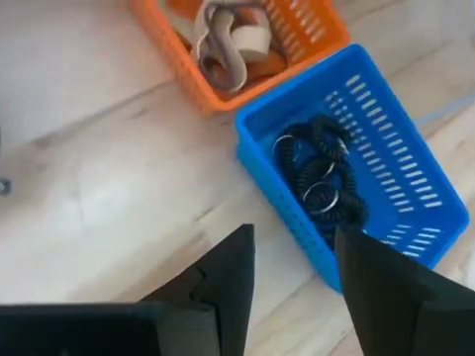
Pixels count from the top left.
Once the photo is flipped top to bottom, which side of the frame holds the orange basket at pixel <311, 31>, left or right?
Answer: right
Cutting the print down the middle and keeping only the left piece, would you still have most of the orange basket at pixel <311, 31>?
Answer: no
